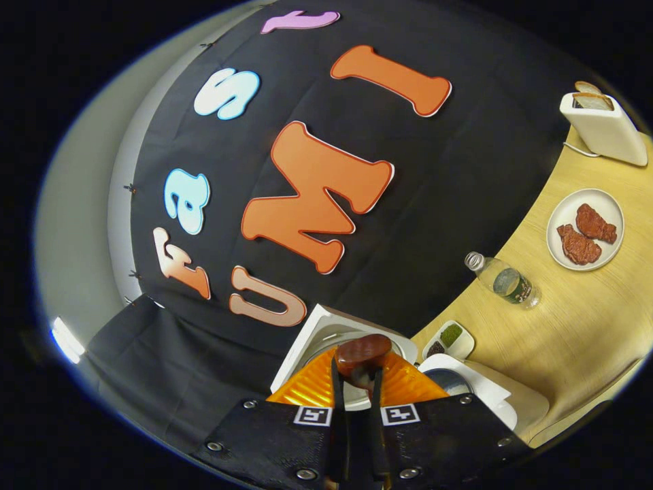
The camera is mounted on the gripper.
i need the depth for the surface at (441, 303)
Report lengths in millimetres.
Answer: 611 mm
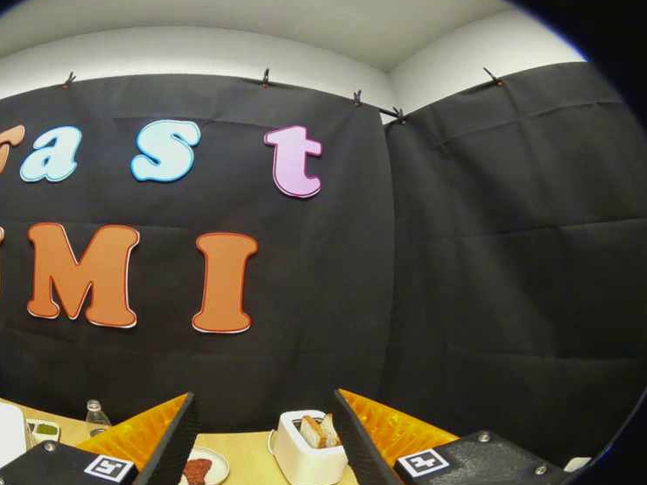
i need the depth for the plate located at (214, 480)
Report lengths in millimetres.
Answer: 367 mm
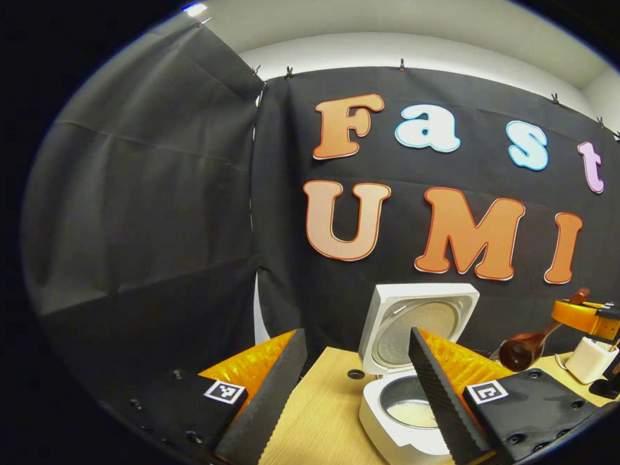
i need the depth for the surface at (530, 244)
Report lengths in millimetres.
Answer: 481 mm
